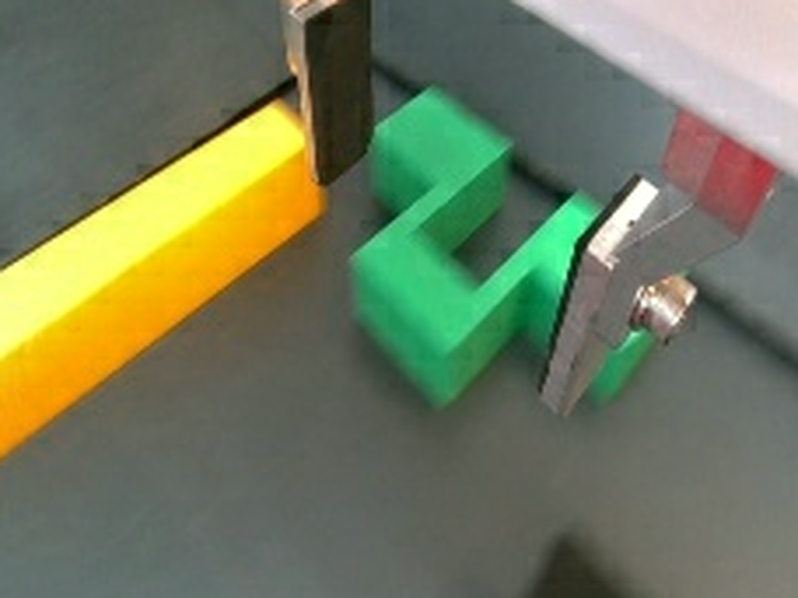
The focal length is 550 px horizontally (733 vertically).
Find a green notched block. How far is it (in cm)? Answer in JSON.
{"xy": [439, 169], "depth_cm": 28.1}
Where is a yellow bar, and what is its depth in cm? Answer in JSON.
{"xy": [43, 330], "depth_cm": 22.4}
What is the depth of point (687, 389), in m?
0.25
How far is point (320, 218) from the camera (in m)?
0.31
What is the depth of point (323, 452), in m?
0.24
